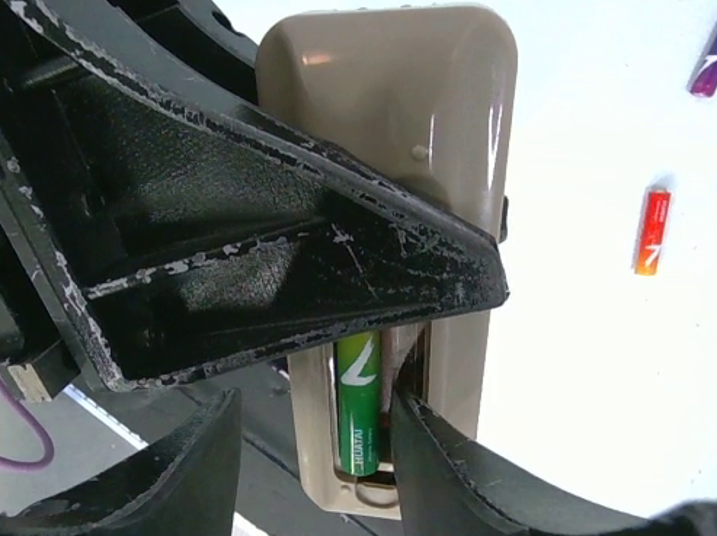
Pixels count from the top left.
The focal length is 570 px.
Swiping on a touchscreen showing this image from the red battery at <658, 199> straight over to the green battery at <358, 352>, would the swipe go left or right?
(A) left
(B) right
A
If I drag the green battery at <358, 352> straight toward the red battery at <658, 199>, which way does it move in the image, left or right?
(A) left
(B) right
B
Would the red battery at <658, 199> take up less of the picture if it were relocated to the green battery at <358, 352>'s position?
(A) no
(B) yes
A
